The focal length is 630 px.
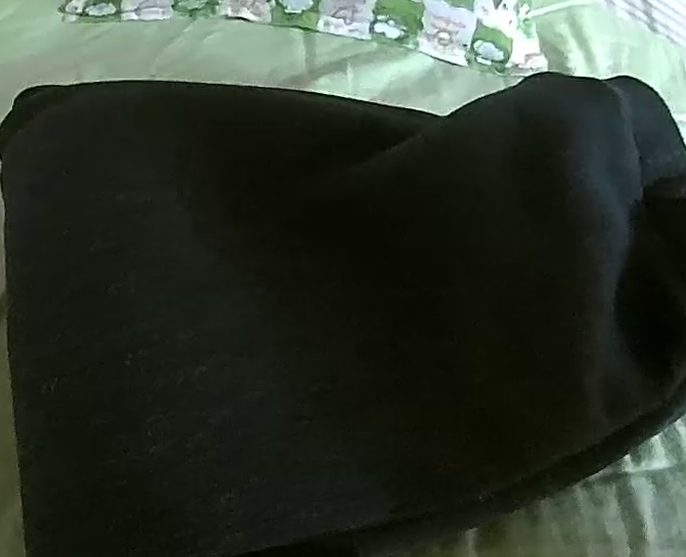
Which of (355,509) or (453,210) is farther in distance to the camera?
(453,210)

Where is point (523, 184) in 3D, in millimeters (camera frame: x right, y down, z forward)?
(53, -28, 176)

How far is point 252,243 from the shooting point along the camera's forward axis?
0.480ft

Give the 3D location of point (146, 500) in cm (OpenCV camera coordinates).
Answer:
(-3.4, 4.0, 10.4)

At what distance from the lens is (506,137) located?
0.185 meters

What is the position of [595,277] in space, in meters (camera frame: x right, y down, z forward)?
(0.073, -0.003, 0.171)

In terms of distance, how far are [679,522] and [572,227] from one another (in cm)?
10.7

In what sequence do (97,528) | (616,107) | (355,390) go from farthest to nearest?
(616,107) > (355,390) > (97,528)

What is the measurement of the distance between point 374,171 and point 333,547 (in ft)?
0.316

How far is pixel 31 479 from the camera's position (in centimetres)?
10.3

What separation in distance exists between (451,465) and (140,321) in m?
0.073

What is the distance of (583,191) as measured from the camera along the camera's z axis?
180 millimetres

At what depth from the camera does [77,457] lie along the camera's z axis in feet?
0.346

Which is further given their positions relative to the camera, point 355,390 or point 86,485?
point 355,390

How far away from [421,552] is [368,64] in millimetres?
324

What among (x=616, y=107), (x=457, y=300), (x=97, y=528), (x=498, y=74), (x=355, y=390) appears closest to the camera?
(x=97, y=528)

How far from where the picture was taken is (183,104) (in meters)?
0.169

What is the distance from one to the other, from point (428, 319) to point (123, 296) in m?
0.070

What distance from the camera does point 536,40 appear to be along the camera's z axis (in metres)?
0.467

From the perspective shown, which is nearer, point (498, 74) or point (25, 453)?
point (25, 453)

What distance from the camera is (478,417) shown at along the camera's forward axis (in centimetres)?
13.9

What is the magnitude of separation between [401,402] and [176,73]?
0.285 metres

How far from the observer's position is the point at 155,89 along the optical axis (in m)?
0.172
